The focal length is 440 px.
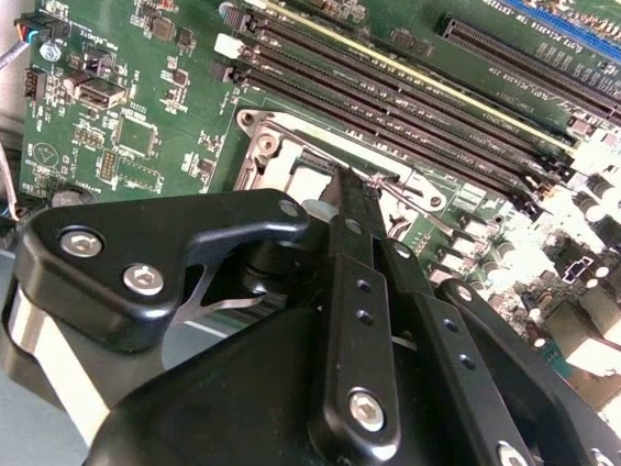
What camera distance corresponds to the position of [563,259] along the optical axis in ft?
0.682

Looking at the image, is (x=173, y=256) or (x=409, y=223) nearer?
(x=173, y=256)

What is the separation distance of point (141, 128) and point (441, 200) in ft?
0.467

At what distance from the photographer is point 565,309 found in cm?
22.2

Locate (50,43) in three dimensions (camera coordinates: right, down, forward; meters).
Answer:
(-0.110, -0.080, 0.182)

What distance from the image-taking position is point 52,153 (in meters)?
0.209

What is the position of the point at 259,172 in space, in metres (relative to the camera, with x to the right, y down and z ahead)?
(-0.023, -0.028, 0.199)

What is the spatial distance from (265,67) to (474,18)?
8.4 cm

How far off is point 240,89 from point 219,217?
4.18 inches

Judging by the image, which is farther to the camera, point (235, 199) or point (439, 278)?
point (439, 278)

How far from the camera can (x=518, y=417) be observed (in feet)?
0.315

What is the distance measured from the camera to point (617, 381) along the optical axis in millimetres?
209

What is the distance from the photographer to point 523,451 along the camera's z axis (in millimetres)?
69

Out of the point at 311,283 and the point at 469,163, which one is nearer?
the point at 311,283

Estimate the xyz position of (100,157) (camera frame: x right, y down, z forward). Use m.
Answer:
(-0.100, -0.036, 0.207)

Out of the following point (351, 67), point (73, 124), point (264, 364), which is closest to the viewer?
point (264, 364)

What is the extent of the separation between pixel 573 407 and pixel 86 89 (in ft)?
0.646

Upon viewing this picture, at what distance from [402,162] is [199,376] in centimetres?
15.2

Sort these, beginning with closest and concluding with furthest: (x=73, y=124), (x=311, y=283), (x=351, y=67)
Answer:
(x=311, y=283) < (x=351, y=67) < (x=73, y=124)

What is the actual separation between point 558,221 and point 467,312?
12.4 centimetres

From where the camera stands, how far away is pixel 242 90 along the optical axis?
0.186 meters

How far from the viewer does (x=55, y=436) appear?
173 millimetres

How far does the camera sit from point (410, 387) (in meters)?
0.082
